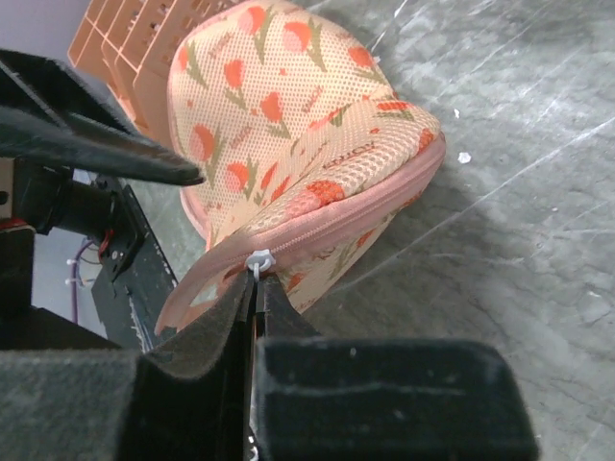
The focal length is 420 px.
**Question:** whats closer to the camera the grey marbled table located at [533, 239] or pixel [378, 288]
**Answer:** The grey marbled table located at [533, 239].

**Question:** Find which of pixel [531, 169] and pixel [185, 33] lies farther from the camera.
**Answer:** Pixel [185, 33].

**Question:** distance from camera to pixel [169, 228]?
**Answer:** About 43.1 cm.

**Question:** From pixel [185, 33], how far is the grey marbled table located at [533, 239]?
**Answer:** About 33.3 cm.

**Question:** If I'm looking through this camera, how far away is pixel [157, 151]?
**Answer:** About 12.2 cm.

